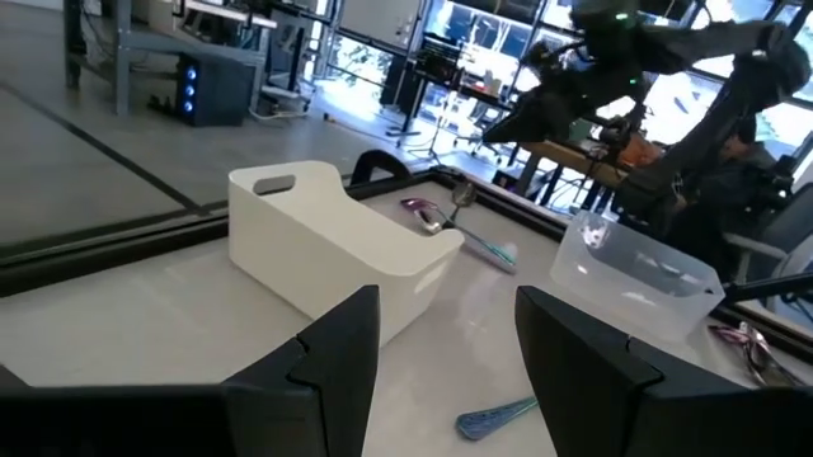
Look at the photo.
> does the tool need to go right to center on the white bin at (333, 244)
No.
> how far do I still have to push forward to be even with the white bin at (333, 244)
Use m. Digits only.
0.194
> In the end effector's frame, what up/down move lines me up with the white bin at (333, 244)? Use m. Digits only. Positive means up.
-0.060
